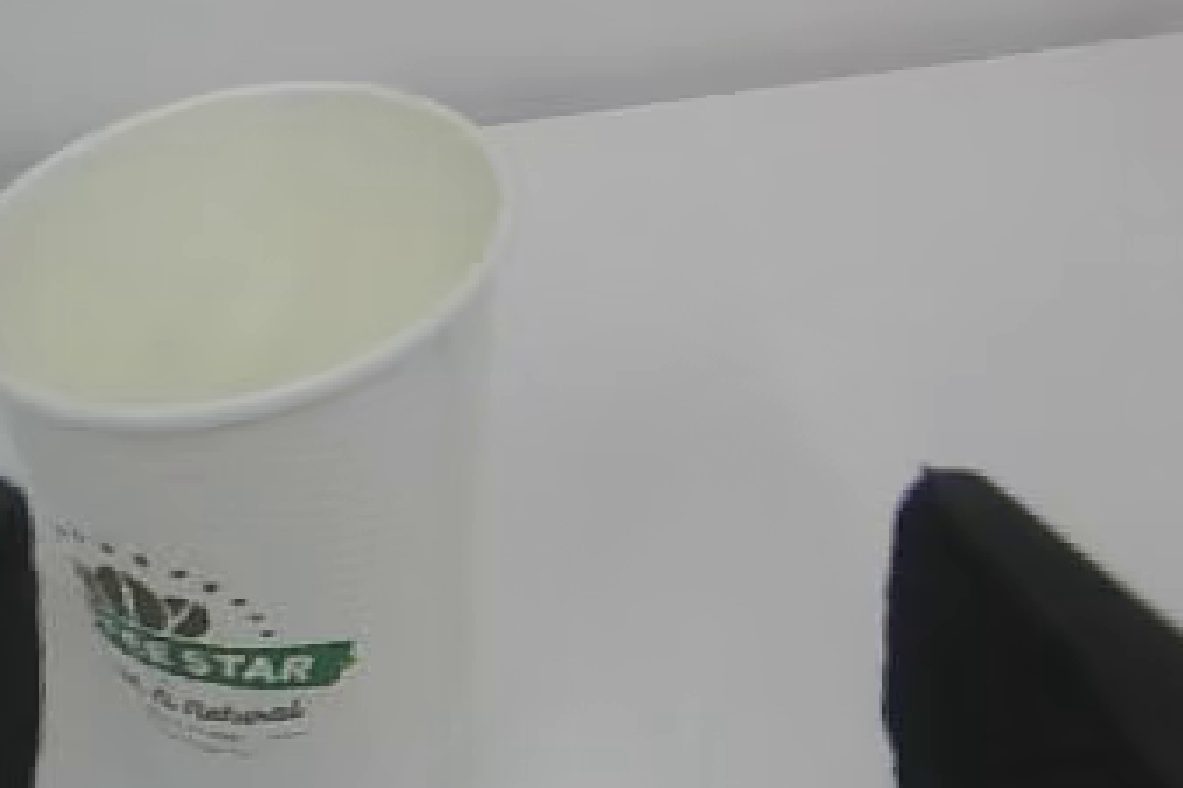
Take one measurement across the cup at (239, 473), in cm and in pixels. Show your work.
Real size ≈ 7.0 cm
Edges: (21, 459), (475, 489)
Apparent size = √((475 − 21)² + (489 − 459)²) = 455 px
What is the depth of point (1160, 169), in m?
0.452
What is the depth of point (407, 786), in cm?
29.1
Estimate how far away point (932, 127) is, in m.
0.484
